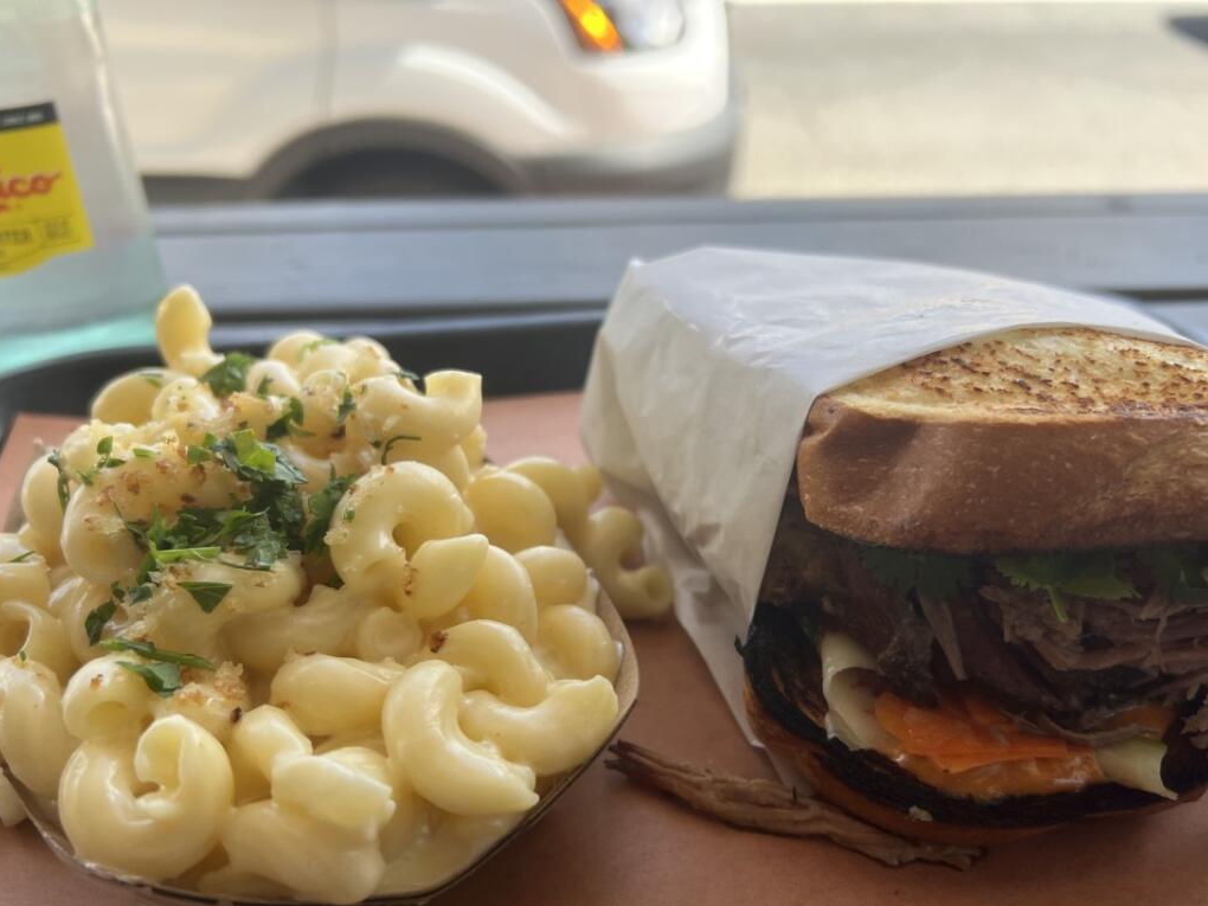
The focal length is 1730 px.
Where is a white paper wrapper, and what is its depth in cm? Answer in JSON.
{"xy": [756, 393], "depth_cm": 33.5}
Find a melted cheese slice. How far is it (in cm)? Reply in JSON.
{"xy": [873, 737], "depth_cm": 31.7}
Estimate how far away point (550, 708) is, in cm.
29.5
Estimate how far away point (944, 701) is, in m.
0.316
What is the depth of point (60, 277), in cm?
43.5
